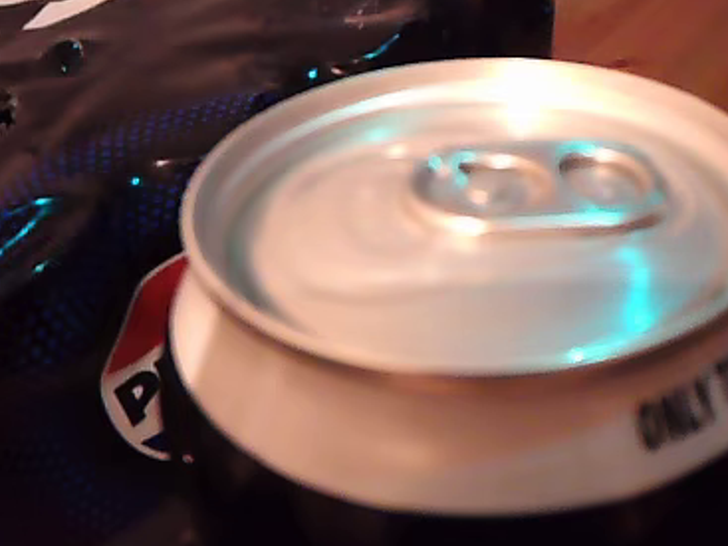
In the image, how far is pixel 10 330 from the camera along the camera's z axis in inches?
7.63

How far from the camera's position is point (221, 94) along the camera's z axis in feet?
0.80

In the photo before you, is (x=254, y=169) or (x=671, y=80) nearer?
(x=254, y=169)

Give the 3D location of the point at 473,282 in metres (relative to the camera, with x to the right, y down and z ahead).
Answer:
(0.009, 0.001, 0.070)

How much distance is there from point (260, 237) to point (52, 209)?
144mm

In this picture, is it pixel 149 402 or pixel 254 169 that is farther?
pixel 149 402

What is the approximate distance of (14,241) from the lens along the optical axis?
0.20 meters

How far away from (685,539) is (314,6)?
24.7cm

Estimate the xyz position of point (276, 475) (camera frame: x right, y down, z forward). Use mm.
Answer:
(-6, 14, 64)

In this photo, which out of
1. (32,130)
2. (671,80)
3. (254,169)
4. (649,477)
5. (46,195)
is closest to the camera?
(649,477)

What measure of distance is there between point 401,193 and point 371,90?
1.9 cm

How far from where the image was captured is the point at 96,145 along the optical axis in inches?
8.96

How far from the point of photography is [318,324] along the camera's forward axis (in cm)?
6.7

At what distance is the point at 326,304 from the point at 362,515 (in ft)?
0.05

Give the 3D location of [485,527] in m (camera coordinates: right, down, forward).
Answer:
(0.008, 0.018, 0.062)

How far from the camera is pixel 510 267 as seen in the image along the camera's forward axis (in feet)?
0.23

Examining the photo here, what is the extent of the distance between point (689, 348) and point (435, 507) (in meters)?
0.02

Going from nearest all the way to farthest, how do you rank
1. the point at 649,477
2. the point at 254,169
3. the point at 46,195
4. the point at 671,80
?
1. the point at 649,477
2. the point at 254,169
3. the point at 46,195
4. the point at 671,80

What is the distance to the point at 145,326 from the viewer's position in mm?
219

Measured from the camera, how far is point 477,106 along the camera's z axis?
95 mm

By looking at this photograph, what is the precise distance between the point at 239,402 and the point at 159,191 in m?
0.16

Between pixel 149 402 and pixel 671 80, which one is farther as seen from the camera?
pixel 671 80

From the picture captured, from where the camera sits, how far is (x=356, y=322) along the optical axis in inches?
2.63
